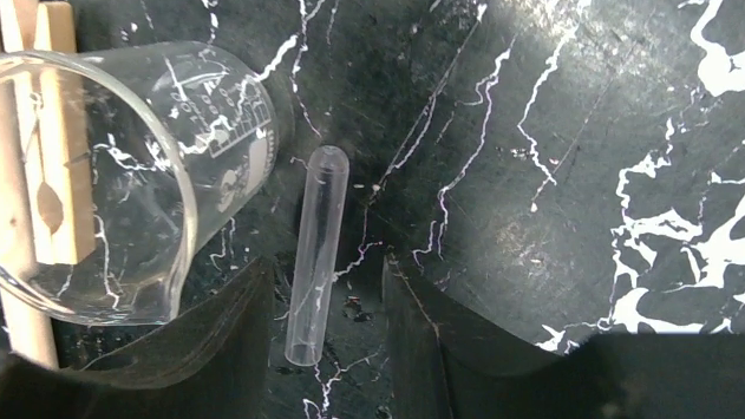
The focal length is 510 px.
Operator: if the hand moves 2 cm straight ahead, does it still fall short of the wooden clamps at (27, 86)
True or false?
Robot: True
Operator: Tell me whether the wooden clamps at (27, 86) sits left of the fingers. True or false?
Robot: True
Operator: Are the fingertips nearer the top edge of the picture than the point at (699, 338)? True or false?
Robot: True
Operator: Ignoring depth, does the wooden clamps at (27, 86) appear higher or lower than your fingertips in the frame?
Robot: Higher
